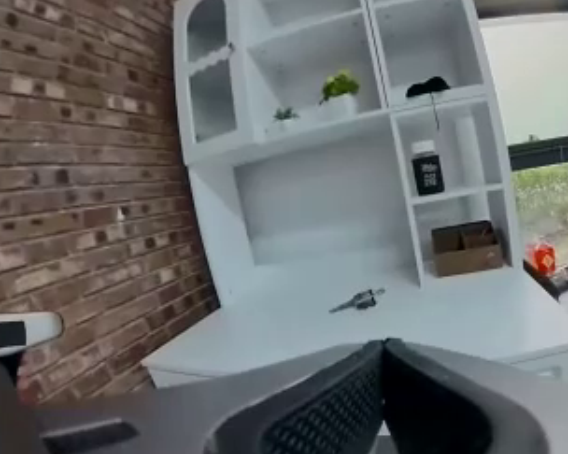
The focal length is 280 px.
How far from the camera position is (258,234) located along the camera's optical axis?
128.3cm

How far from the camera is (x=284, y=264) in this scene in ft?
3.794

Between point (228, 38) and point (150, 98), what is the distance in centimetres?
37.0

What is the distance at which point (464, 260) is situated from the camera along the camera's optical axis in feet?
2.147

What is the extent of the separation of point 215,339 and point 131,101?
31.29 inches

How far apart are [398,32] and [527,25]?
3.054 feet

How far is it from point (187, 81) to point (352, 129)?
0.584 meters

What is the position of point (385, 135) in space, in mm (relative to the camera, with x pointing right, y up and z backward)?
(364, 344, -967)

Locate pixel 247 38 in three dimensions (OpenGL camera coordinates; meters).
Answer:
(-0.152, 0.592, -0.831)

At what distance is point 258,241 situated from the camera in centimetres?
129.0

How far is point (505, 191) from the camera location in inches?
21.87

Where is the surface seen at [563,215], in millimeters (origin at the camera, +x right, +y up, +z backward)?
(1392, 27, -967)

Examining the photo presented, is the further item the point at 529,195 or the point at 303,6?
the point at 529,195

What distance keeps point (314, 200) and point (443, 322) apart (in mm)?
734

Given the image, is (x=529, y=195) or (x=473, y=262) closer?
(x=473, y=262)

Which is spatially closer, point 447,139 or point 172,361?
point 172,361

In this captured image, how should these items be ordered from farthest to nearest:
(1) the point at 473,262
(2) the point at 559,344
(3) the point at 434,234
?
(3) the point at 434,234 → (1) the point at 473,262 → (2) the point at 559,344

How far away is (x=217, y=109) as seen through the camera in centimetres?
92.6

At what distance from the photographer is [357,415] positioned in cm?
8.9

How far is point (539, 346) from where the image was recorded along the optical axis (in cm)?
31.0

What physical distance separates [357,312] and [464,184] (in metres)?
0.624

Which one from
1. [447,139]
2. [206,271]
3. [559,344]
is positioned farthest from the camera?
[206,271]

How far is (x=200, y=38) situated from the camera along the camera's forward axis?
92.2cm
